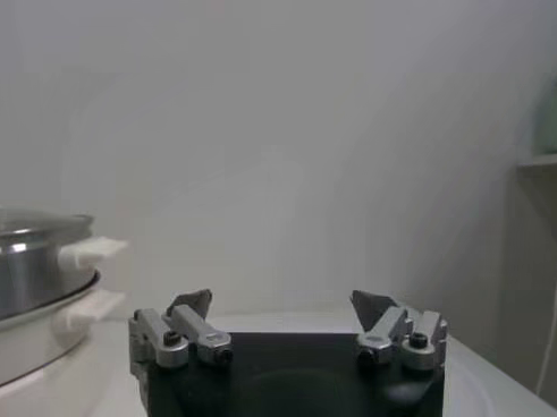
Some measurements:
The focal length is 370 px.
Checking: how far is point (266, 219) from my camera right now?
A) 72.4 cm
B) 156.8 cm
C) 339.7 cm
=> A
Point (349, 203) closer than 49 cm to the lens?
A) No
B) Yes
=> A
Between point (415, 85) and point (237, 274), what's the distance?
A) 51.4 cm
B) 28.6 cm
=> A
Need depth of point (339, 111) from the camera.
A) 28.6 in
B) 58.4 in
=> A
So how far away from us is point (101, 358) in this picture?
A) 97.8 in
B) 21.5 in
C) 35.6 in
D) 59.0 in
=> B
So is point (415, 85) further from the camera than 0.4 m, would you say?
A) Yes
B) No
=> A
